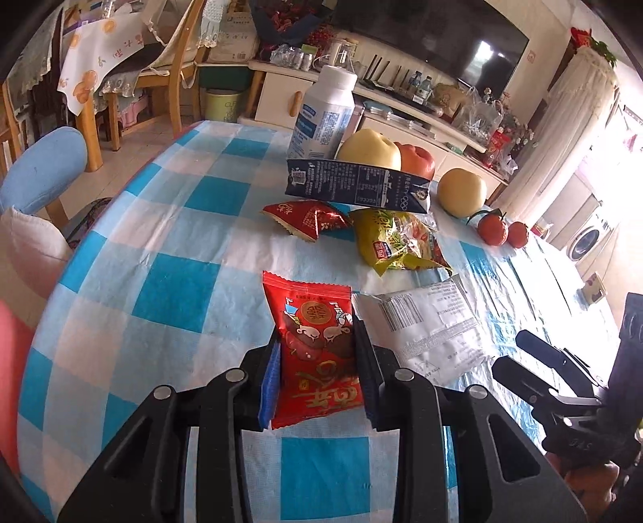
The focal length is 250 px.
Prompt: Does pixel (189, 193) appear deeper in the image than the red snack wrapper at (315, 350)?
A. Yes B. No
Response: A

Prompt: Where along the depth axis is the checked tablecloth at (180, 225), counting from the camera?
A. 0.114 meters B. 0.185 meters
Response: B

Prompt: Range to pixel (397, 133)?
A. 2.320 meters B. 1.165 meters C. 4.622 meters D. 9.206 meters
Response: B

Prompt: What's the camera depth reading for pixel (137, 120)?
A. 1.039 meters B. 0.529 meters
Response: A

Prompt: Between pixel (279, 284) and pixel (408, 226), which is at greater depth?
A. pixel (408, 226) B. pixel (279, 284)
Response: A

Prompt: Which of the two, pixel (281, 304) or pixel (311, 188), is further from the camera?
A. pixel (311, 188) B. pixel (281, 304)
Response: A

